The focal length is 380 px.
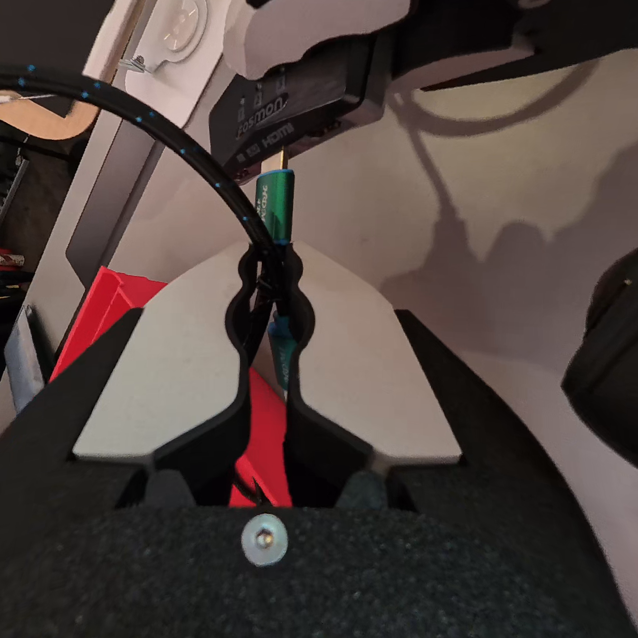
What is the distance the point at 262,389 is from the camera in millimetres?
367

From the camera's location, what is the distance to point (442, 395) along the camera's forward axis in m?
0.079

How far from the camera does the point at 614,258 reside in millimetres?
255

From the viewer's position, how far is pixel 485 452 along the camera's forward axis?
0.070 m

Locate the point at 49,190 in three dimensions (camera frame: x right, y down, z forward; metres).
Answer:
(-1.544, -0.740, 1.930)

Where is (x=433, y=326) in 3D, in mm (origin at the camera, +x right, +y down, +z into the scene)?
(84, 2, 308)

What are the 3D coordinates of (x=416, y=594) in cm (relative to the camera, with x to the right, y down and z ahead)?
(1.1, 3.1, 5.0)

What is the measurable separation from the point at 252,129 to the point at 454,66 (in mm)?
68

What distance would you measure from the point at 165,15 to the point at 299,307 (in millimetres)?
545

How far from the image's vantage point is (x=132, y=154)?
19.00 inches

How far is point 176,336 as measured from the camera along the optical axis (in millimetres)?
83

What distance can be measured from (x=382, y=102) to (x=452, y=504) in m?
0.102

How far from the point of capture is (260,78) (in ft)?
0.412

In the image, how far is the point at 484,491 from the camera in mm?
65

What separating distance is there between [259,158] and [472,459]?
0.392 ft

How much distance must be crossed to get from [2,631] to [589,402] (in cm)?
7.8

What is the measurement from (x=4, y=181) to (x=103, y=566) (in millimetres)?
3072

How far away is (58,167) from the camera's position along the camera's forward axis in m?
1.874
